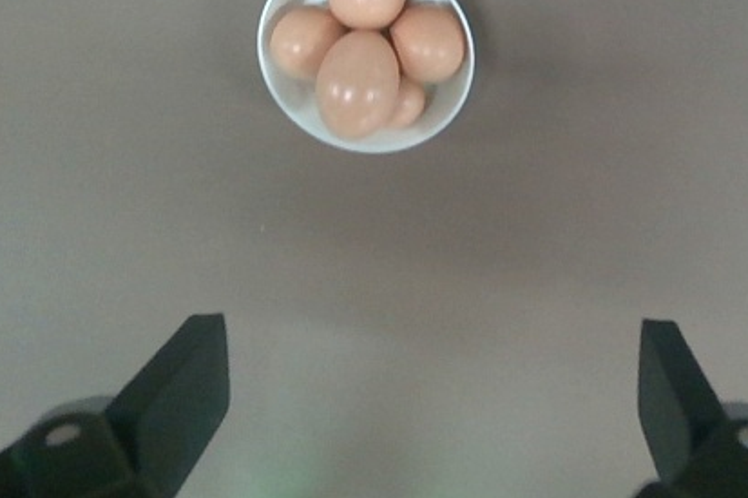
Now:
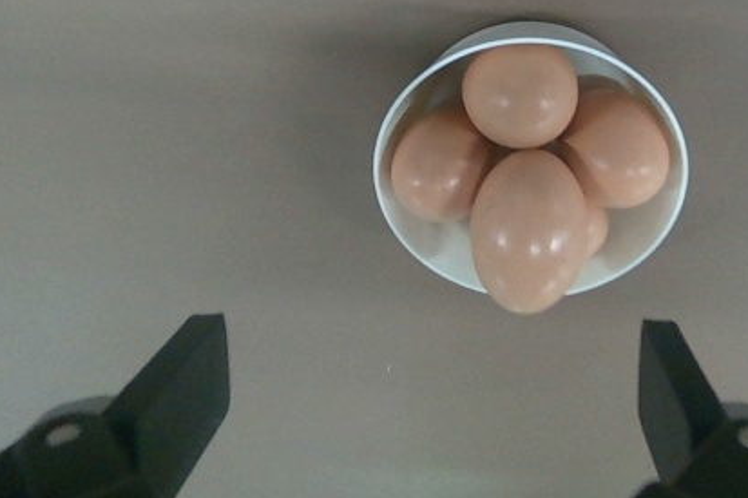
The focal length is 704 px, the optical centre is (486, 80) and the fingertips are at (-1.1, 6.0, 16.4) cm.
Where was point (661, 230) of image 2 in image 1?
[455, 106]
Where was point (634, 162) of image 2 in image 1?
[435, 46]
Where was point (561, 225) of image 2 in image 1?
[378, 84]
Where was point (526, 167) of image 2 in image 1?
[359, 41]
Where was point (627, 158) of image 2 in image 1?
[431, 43]
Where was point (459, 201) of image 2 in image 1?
[312, 63]
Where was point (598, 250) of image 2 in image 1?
[415, 120]
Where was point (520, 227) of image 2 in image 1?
[348, 80]
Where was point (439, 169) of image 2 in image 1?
[301, 38]
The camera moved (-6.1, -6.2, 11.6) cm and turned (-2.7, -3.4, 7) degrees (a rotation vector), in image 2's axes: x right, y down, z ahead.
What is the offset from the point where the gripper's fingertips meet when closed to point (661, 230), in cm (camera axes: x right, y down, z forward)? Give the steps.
In image 1: (455, 106)
Lens distortion: small
With the camera's turn undone = (455, 106) rotated by (2.7, 3.4, -7) degrees = (498, 74)
Disparity in x = 498 − 661 = -163 px
Pixels from centre = 498 − 486 = 12 px
Depth = (focal length × move right − pixels from centre × move ahead) / disparity = (704 × (-6.1) − 12 × 11.6) / (-163) = (-4294.4 − 139.2) / (-163) = -4433.6 / (-163) = 27.2 cm
Right of the camera = (x − centre x) × depth / focal length = (661 − 486) × 27.2 / 704 = 6.8 cm
Down from the camera = (y − centre y) × depth / focal length = (230 − 80) × 27.2 / 704 = 5.8 cm
Offset = (right, down, depth) − fingertips = (6.8, 5.8, 27.2) − (-1.1, 6.0, 16.4) = (7.9, -0.2, 10.8) cm
Would closing now pinch that exact spot? no
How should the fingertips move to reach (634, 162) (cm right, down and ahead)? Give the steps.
In image 1: (435, 46)
Lens distortion: small
With the camera's turn undone = (435, 46) rotated by (2.7, 3.4, -7) degrees = (471, 17)
Disparity in x = 471 − 634 = -163 px
Pixels from centre = 471 − 486 = -15 px
Depth = (focal length × move right − pixels from centre × move ahead) / disparity = (704 × (-6.1) − (-15) × 11.6) / (-163) = (-4294.4 − (-174)) / (-163) = -4120.4 / (-163) = 25.3 cm
Right of the camera = (x − centre x) × depth / focal length = (634 − 486) × 25.3 / 704 = 5.3 cm
Down from the camera = (y − centre y) × depth / focal length = (162 − 80) × 25.3 / 704 = 2.9 cm
Offset = (right, down, depth) − fingertips = (5.3, 2.9, 25.3) − (-1.1, 6.0, 16.4) = (6.4, -3.1, 8.9) cm
Would closing now pinch that exact spot? no
